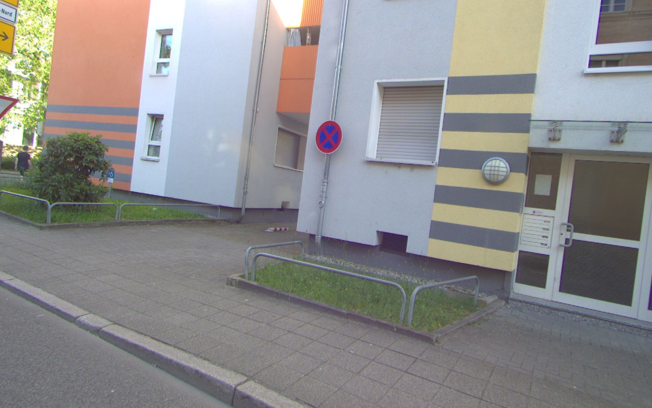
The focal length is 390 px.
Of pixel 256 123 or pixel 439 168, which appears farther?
pixel 256 123

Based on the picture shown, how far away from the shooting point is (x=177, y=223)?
10507mm

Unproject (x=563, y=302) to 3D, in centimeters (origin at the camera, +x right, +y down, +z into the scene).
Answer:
(347, 138, 572)

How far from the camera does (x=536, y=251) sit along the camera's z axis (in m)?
5.90

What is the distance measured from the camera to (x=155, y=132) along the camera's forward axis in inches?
550

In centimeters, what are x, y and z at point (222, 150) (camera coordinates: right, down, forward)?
(-317, -159, 1212)

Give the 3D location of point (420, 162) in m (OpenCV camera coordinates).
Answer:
(1.62, -0.69, 6.72)

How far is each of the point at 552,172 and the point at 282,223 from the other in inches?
392

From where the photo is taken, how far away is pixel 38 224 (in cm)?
815

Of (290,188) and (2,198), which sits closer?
(2,198)

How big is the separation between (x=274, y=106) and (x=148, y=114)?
4.42 m

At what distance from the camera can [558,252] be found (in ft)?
18.9

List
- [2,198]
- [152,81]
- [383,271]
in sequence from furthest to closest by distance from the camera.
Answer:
1. [152,81]
2. [2,198]
3. [383,271]

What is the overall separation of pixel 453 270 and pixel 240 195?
7.55 meters

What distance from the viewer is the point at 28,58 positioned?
29.5 metres

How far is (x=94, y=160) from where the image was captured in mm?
9213

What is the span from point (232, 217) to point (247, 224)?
0.75m

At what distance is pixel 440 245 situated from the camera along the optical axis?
622 centimetres

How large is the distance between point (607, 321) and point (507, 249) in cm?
148

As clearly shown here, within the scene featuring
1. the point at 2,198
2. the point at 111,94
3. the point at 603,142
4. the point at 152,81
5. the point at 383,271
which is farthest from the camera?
the point at 111,94

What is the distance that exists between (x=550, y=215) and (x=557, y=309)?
130 centimetres

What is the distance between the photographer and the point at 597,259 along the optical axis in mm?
5499

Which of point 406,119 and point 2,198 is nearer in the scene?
point 406,119
